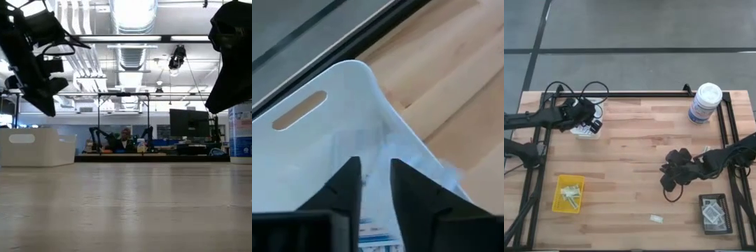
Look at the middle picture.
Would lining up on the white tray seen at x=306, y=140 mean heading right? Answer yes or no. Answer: no
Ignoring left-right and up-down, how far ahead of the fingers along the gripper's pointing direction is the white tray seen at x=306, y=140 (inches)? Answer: 5 in
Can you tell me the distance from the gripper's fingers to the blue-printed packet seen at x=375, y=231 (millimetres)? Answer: 124 mm
